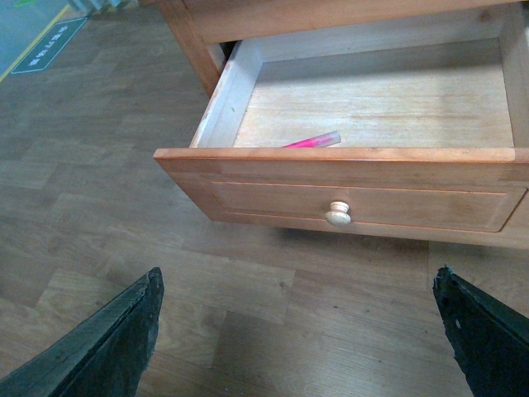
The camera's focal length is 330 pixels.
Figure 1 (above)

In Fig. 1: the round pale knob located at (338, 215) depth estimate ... 12.4 inches
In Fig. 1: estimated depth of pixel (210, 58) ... 16.9 inches
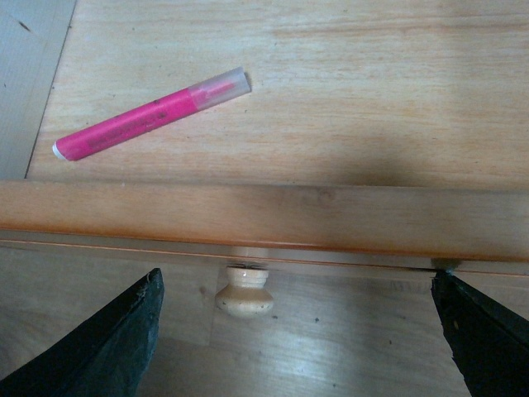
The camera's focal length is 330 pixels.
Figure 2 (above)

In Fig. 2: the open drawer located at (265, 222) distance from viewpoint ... 3.0 inches
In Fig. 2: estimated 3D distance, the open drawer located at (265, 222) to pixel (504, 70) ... 7.2 inches
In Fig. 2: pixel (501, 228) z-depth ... 3.0 inches
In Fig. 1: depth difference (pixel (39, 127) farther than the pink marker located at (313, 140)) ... 33.0 inches
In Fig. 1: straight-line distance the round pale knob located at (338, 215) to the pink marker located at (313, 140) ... 5.2 inches
